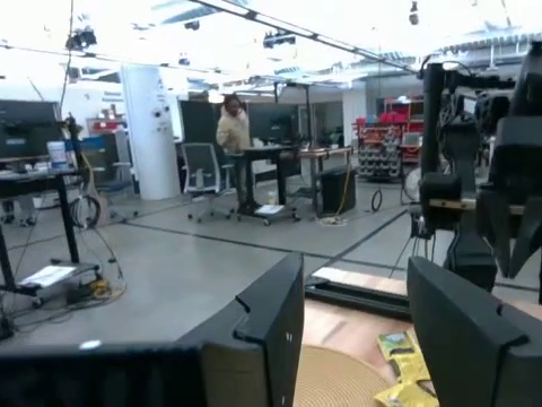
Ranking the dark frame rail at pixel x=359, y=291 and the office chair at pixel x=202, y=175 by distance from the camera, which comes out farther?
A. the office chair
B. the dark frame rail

A

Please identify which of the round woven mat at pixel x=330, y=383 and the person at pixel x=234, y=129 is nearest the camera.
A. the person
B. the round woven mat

B

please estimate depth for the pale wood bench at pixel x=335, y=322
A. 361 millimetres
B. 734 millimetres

B

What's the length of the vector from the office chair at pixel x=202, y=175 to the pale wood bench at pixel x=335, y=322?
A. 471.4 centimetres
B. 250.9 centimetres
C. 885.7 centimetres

A

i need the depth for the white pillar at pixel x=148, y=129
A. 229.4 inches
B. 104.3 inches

A

